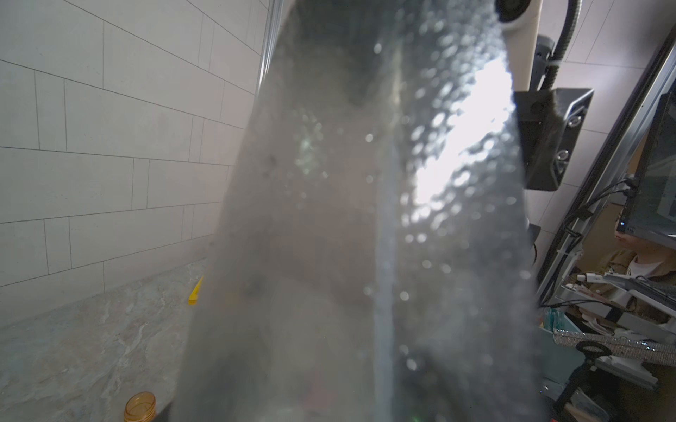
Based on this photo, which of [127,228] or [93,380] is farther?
[127,228]

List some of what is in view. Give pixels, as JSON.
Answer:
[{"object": "blurred grey bottle", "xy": [365, 237]}]

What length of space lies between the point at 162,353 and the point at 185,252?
1.236 ft

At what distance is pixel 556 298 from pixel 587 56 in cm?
55.7

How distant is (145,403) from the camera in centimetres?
25.5

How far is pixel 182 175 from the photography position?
2.317 feet

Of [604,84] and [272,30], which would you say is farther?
[272,30]

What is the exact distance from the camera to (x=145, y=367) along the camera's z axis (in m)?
0.445

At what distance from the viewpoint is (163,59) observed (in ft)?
1.865

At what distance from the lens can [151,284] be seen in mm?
662

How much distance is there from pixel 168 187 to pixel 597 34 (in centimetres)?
114.3

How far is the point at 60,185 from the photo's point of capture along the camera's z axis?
0.485 meters

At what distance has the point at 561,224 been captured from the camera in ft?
1.832

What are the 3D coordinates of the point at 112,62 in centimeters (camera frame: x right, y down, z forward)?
(-44.8, -31.2, 49.2)

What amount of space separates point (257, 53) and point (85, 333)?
2.758ft

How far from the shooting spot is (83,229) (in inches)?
21.33

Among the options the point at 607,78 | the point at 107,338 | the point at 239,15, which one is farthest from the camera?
the point at 239,15

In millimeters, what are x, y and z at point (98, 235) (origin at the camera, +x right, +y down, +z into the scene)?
(-553, 30, 568)
